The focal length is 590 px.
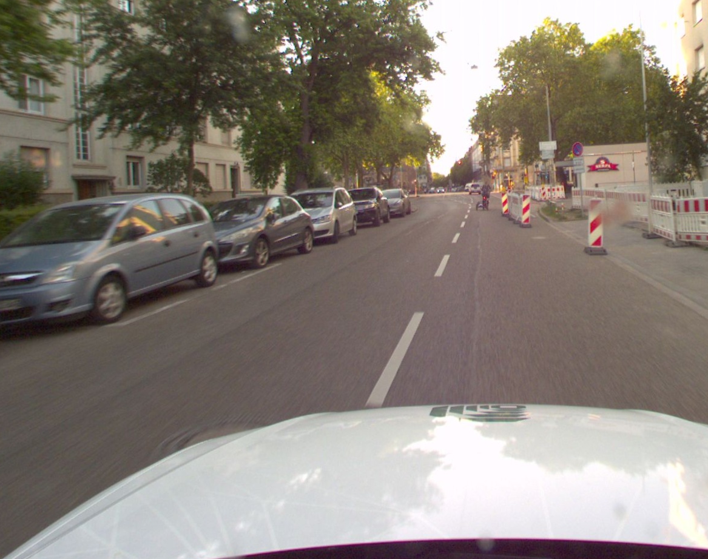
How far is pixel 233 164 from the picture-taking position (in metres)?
44.3

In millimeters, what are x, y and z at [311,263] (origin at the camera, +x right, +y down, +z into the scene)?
(-760, -355, 12602)

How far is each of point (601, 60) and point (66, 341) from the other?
6212 cm

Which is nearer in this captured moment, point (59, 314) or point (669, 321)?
point (669, 321)

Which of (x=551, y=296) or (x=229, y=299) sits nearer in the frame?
(x=551, y=296)

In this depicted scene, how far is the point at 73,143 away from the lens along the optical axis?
28588 millimetres

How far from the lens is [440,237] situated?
678 inches

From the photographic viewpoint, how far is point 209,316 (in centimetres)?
771

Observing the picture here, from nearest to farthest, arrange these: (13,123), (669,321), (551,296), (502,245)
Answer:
1. (669,321)
2. (551,296)
3. (502,245)
4. (13,123)

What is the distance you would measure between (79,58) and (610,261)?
11.8 m

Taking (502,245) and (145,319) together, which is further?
(502,245)

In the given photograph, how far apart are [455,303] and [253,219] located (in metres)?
6.46

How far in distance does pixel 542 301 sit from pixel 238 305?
13.0ft

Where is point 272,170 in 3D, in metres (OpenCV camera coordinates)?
(-4.13, -5.85, 32.45)

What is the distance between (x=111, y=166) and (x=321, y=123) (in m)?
10.3

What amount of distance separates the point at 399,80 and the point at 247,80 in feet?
37.7

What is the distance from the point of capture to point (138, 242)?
8.77 meters

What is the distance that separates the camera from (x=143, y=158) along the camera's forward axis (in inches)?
1316

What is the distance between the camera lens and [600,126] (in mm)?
51488

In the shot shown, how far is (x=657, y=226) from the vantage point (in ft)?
44.9

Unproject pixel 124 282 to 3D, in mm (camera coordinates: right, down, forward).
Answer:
(-2841, -21, 8425)

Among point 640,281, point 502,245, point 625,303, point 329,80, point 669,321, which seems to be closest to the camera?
point 669,321

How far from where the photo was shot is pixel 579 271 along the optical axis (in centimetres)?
959
